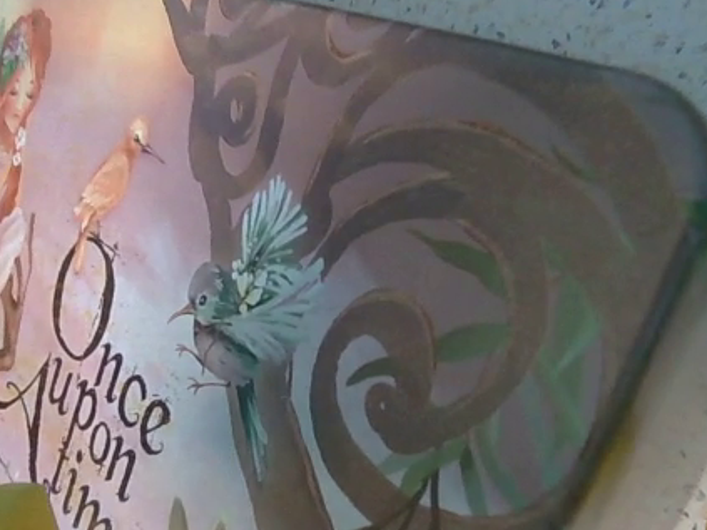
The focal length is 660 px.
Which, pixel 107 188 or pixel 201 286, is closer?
pixel 201 286

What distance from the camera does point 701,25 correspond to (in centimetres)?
14.5

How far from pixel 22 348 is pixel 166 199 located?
6.4 centimetres

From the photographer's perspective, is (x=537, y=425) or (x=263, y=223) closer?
(x=537, y=425)

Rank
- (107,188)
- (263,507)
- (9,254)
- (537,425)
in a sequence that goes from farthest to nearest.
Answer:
(9,254), (107,188), (263,507), (537,425)

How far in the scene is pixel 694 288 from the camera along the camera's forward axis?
0.210 feet

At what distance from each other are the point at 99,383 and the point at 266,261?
0.175 feet

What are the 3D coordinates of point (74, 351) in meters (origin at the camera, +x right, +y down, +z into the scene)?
(-0.059, 0.019, 0.140)

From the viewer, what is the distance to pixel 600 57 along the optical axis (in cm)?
15.9

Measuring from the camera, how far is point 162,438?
11.6 cm

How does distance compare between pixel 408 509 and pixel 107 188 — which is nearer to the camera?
pixel 408 509

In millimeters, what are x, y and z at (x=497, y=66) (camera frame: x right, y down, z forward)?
(18, -25, 81)

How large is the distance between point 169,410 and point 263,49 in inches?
2.53

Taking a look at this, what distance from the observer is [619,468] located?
6.9 cm

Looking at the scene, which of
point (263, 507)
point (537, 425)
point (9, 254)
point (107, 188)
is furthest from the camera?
point (9, 254)

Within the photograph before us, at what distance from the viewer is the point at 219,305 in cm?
10.9

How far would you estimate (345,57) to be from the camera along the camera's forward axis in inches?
3.86

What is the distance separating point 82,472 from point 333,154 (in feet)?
0.282

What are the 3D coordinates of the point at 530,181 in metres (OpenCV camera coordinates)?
(0.021, -0.010, 0.076)

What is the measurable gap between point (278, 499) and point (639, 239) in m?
0.061

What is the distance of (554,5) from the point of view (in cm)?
16.9

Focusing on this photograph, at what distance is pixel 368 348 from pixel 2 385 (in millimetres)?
117

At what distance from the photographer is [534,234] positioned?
7.4cm
